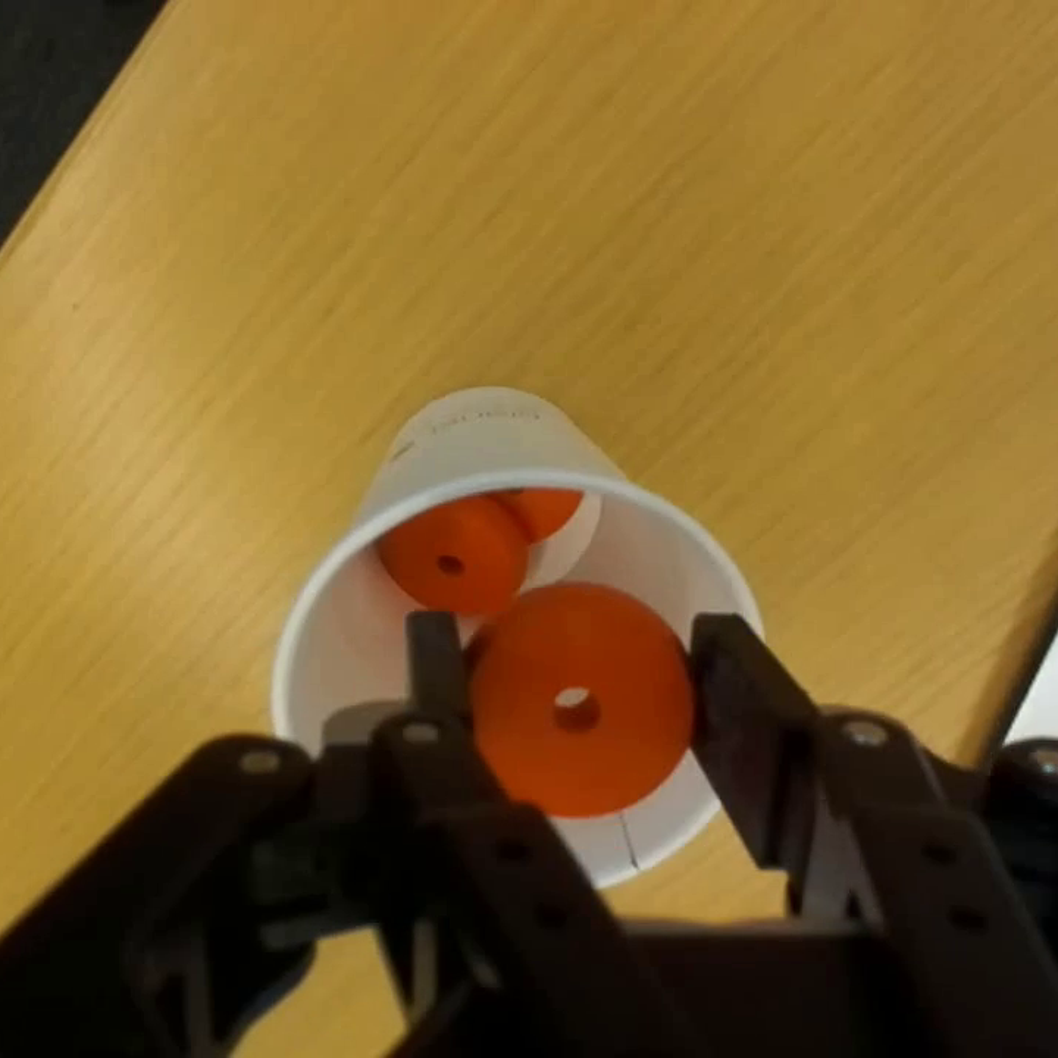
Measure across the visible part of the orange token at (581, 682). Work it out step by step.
Real span: about 3.6 cm
Edge pixels: (581, 584), (581, 816)
Span in pixels = 816 - 584 = 232 px
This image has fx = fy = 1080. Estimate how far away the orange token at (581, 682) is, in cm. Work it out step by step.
Distance from the camera = focal length * real span / span in pixels = 1080 * 3.6 / 232 = 16.8 cm
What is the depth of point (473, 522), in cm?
25.9
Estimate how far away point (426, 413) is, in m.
0.275
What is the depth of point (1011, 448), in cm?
27.9
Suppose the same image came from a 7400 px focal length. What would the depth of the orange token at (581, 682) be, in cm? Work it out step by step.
Distance from the camera = focal length * real span / span in pixels = 7400 * 3.6 / 232 = 114.8 cm
